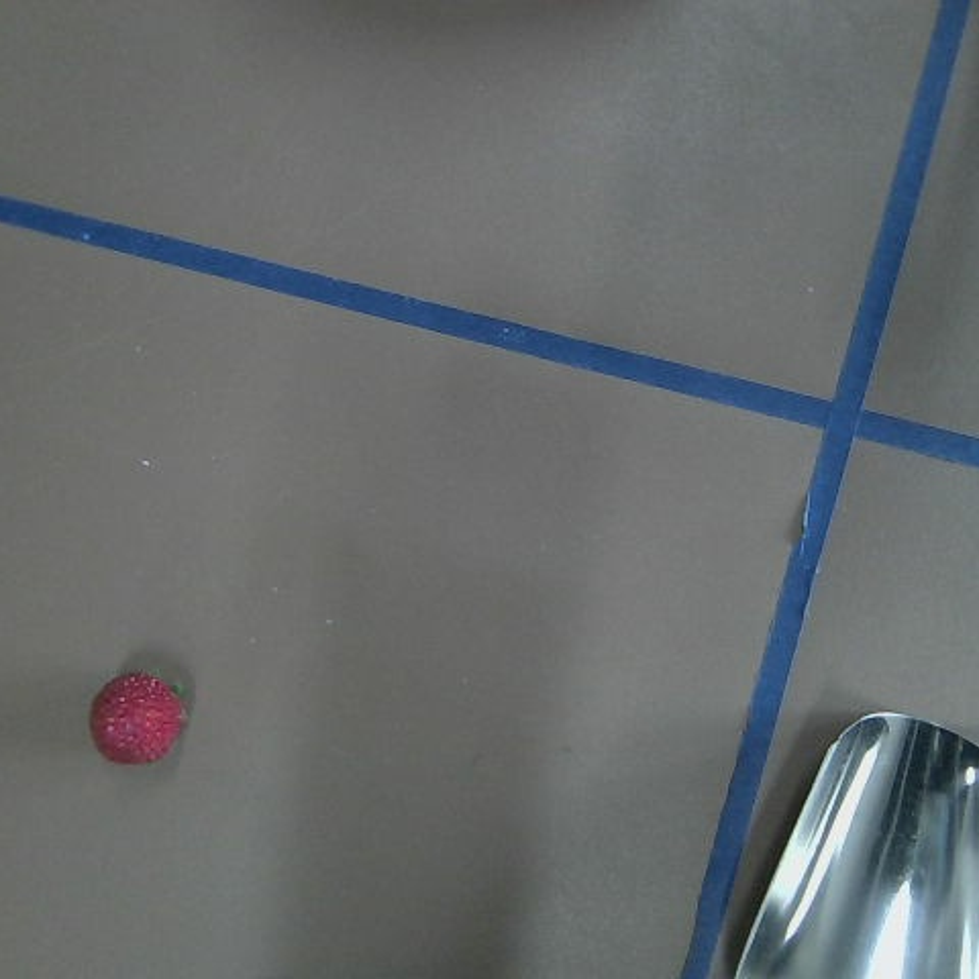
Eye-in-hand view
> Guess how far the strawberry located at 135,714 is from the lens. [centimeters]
32.3 centimeters from the camera.
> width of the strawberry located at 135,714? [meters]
Close to 0.030 meters.
